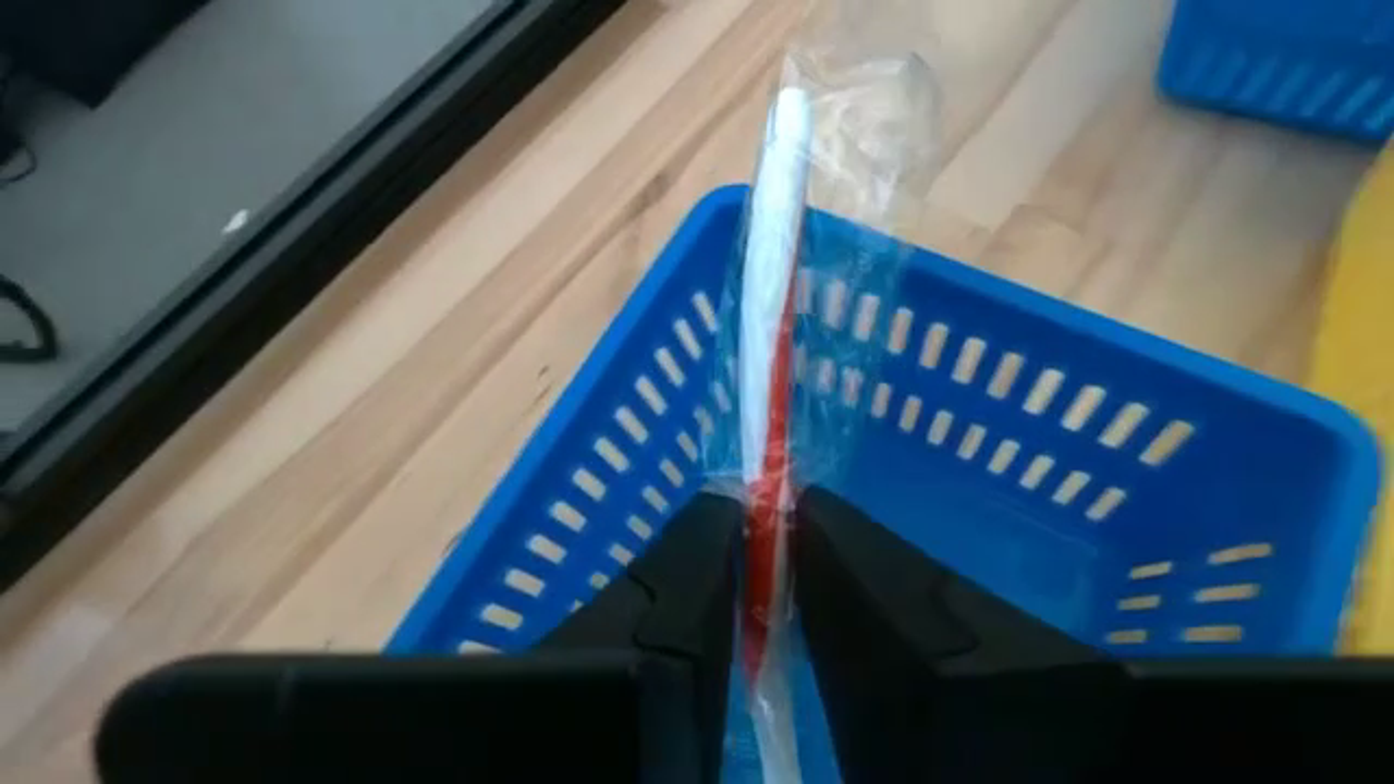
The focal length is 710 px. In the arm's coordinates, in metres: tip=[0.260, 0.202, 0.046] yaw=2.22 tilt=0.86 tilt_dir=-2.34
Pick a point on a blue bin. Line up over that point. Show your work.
Blue bin: at (1048, 469)
Going straight down, the gripper lands at: (768, 521)
Error right in the image ≈ 0.054 m
Error up in the image ≈ 0.018 m
Image right, in the arm's axes = (cos(yaw), sin(yaw)) = (cos(2.22), sin(2.22)) = (-0.605, 0.797)
Image up, in the arm's axes = (-sin(yaw), cos(yaw)) = (-0.797, -0.605)
Move = error right · image right + error up · image up = 0.054 · (-0.605, 0.797) + 0.018 · (-0.797, -0.605) = (-0.047, 0.032) m
Target = tip + move = (0.260, 0.202) + (-0.047, 0.032) = (0.213, 0.234) m
Distance to move = √((-0.047)² + 0.032²) = 0.057 m
Already lined up (within 0.02 m)? 0.057 ≥ 0.02, so no
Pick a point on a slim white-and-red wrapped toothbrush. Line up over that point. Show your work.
Slim white-and-red wrapped toothbrush: at (767, 412)
Going straight down, the gripper lands at: (768, 521)
Error right in the image ≈ 0.002 m
Error up in the image ≈ 0.012 m
Image right, in the arm's axes = (cos(yaw), sin(yaw)) = (cos(2.22), sin(2.22)) = (-0.605, 0.797)
Image up, in the arm's axes = (-sin(yaw), cos(yaw)) = (-0.797, -0.605)
Move = error right · image right + error up · image up = 0.002 · (-0.605, 0.797) + 0.012 · (-0.797, -0.605) = (-0.011, -0.006) m
Target = tip + move = (0.260, 0.202) + (-0.011, -0.006) = (0.249, 0.196) m
Distance to move = √((-0.011)² + (-0.006)²) = 0.013 m
Already lined up (within 0.02 m)? 0.013 < 0.02, so yes
